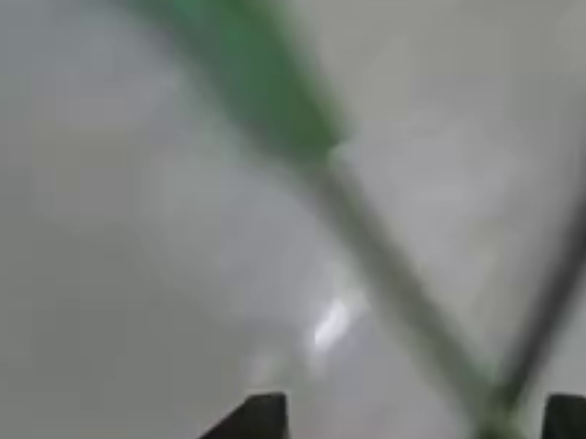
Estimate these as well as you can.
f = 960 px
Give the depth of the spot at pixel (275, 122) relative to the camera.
That's 7.2 inches.
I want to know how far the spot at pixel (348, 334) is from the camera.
Roughly 7.3 inches from the viewpoint.
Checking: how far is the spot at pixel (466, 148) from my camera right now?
It's roughly 7.6 inches from the lens.
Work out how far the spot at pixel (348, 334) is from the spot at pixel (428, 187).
Estimated: 1.3 inches.
